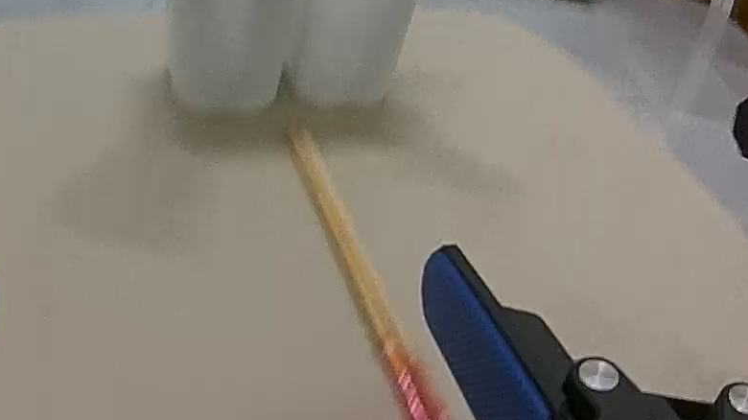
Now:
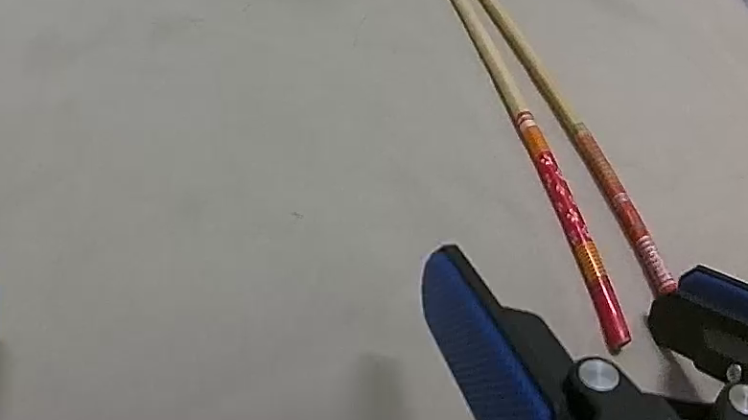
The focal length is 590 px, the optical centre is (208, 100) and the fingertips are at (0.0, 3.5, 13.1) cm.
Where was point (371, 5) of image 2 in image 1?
[243, 245]
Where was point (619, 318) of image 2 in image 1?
out of view
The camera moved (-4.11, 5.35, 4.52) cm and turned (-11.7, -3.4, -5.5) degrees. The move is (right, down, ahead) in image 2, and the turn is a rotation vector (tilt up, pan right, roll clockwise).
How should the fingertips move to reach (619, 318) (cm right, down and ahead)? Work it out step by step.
In image 1: out of view, so can't triangulate
Depth by eye ≈ 12.9 cm
Right of the camera ≈ 11.7 cm
Down from the camera ≈ 6.2 cm
Offset = (right, down, depth) - fingertips = (11.7, 6.2, 12.9) - (0.0, 3.5, 13.1) = (11.7, 2.7, -0.2) cm
Is that point where the fingertips would close? no
